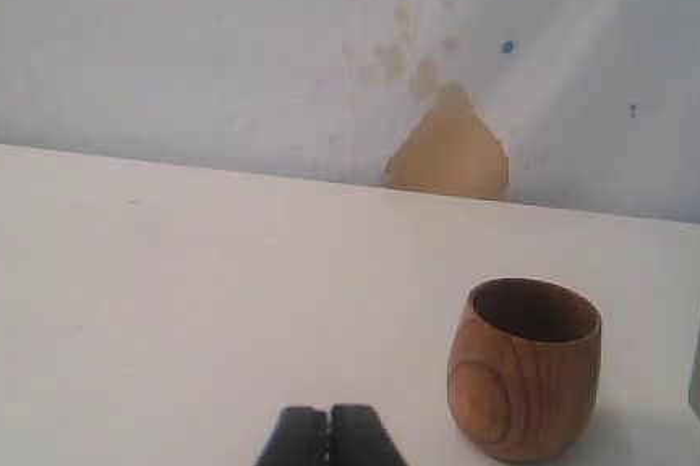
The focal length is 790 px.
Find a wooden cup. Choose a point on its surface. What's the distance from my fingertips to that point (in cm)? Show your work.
Where the fingertips would meet: pixel (324, 449), depth ≈ 12.0 cm
Wooden cup: pixel (527, 345), depth ≈ 30.4 cm
Ahead = object depth - fingertip depth = 30.4 - 12.0 = 18.4 cm
Right of the fingertips ≈ 8.0 cm
Down from the fingertips ≈ 0.9 cm
Total distance = sqrt(ahead^2 + right^2 + down^2) = sqrt(18.4^2 + 8.0^2 + 0.9^2) = 20.1 cm
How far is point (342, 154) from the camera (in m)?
0.626
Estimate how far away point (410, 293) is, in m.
0.472
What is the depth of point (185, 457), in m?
0.333
